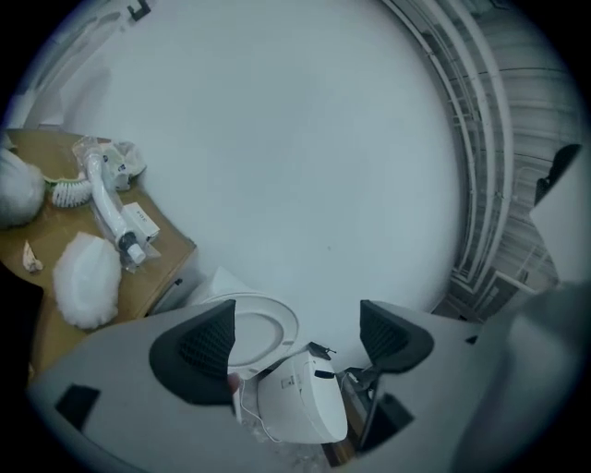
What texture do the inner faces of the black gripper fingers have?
A ridged, grid-like texture

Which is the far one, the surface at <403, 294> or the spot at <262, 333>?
the surface at <403, 294>

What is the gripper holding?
The gripper isn't holding anything between its open fingers.

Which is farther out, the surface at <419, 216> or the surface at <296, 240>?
the surface at <419, 216>

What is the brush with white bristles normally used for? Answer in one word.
Scrubbing

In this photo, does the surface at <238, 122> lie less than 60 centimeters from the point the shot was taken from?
yes

